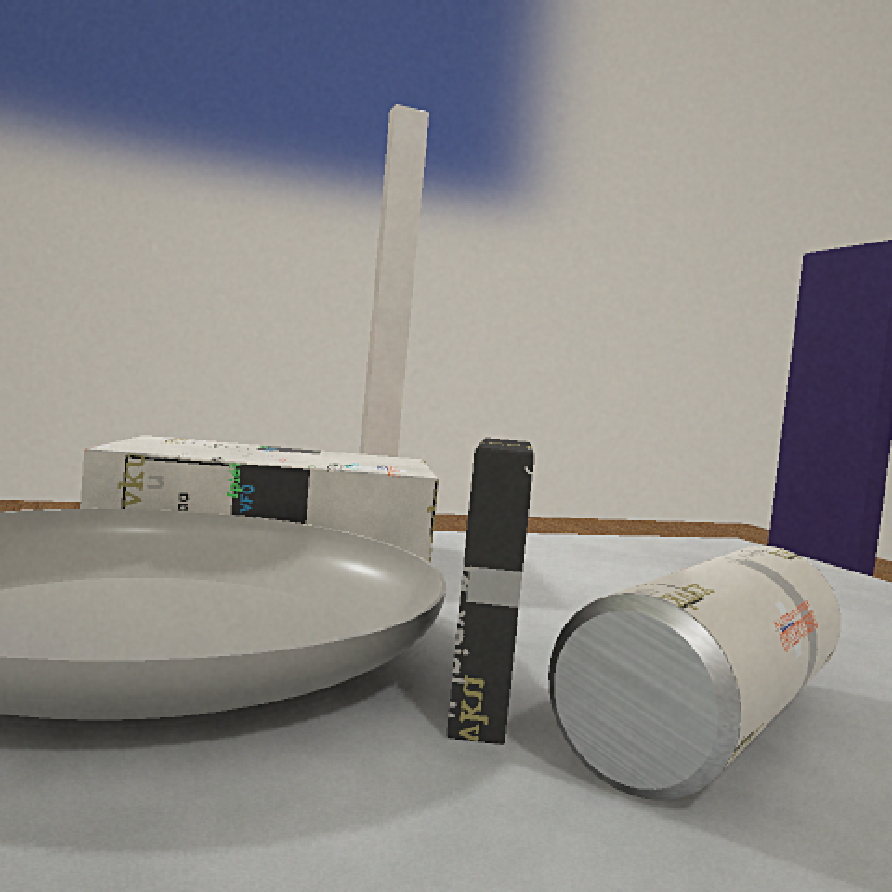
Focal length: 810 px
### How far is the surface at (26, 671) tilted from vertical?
8°.

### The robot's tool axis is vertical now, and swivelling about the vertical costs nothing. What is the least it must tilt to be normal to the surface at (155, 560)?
28°.

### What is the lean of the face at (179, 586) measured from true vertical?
89°.

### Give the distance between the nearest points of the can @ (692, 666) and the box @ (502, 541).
1.2 cm.

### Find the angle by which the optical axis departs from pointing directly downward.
86°.

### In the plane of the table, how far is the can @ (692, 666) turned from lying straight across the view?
54°.

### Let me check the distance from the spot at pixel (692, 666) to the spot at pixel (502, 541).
6.2 cm.

